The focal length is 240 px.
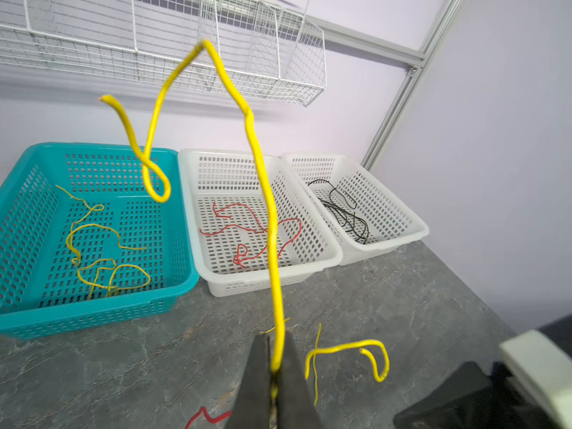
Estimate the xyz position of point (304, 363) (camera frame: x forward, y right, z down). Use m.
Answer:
(0.394, 0.027, 0.223)

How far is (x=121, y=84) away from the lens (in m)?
0.454

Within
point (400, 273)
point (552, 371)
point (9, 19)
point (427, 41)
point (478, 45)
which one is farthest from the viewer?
point (427, 41)

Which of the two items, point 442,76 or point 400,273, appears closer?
point 400,273

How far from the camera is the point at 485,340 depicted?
54.9 cm

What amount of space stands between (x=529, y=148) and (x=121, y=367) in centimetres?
89.4

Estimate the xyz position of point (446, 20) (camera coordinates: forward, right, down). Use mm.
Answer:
(692, 437, -498)

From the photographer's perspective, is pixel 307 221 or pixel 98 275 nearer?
pixel 98 275

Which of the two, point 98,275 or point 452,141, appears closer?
point 98,275

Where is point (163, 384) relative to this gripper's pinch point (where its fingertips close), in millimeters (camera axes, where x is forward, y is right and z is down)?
(220, -156, 163)

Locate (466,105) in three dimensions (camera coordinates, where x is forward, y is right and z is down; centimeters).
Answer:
(69.1, 48.6, -27.6)

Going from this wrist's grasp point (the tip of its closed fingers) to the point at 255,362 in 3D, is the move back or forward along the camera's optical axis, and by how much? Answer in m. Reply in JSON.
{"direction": "back", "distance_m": 0.018}

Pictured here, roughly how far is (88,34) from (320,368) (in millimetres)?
652

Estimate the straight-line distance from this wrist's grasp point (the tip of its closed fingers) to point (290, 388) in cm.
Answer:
2.9

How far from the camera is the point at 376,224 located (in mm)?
698

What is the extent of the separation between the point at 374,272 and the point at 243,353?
1.181ft

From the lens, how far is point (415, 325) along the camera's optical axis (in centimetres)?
51.9

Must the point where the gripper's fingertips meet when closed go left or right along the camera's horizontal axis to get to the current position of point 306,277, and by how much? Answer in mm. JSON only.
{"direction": "right", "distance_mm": 45}

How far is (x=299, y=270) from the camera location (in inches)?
15.16

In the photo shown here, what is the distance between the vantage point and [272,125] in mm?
678

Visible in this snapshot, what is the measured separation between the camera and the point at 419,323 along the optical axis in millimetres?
527

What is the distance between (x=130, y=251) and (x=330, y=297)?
397mm

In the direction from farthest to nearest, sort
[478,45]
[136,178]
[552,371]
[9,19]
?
[478,45]
[136,178]
[9,19]
[552,371]

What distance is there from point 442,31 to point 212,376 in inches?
37.56

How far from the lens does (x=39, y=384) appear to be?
10.79 inches

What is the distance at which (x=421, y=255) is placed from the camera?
699mm

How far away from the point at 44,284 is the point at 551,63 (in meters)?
1.048
